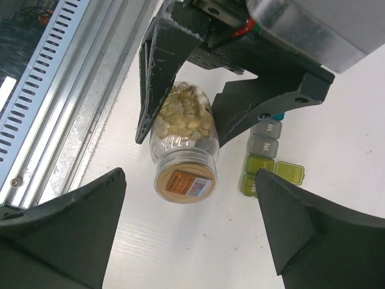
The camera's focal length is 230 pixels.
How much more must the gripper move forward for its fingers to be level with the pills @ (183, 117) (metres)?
About 0.035 m.
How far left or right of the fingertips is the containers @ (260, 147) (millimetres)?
97 mm to the right.
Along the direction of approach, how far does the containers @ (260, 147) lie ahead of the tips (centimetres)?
About 12.9 cm.
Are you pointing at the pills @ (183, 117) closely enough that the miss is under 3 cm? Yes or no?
Yes.
